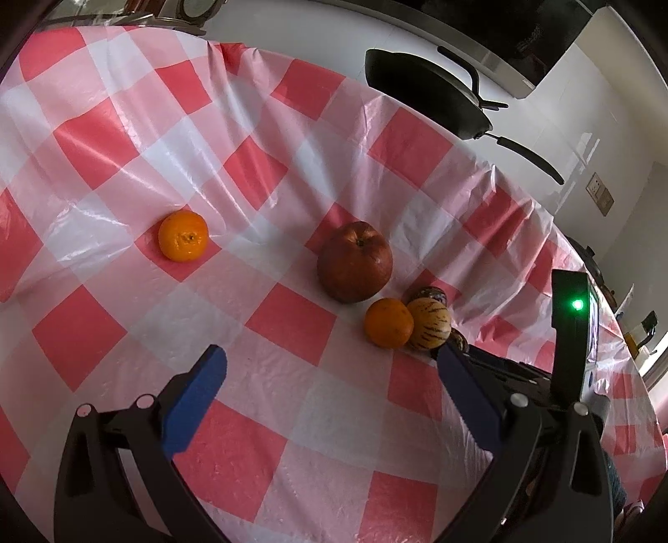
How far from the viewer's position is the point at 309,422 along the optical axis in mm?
134

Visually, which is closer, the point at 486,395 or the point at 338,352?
the point at 486,395

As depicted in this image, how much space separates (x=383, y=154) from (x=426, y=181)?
0.151 feet

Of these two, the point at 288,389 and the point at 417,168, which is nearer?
the point at 288,389

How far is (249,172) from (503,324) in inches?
13.04

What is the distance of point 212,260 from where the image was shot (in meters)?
0.194

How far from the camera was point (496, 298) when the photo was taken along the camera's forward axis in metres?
0.239

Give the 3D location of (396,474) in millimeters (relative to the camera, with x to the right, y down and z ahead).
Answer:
(41, 128, 125)

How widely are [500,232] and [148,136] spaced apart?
315 millimetres

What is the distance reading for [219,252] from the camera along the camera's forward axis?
0.670 feet

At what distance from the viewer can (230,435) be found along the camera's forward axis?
0.107 meters

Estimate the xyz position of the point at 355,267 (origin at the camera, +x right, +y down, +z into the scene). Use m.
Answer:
(0.017, -0.006, 0.198)

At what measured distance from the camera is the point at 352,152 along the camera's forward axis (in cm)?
21.3

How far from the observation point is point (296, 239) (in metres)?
0.251

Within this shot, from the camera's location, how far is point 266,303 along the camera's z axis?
18.9cm

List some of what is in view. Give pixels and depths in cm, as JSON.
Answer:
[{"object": "lone orange", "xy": [183, 235], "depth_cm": 15.6}, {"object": "black wok", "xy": [426, 90], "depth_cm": 34.5}, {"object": "apple", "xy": [355, 261], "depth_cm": 19.8}]

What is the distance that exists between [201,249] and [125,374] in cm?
10.5

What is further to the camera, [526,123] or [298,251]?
[526,123]
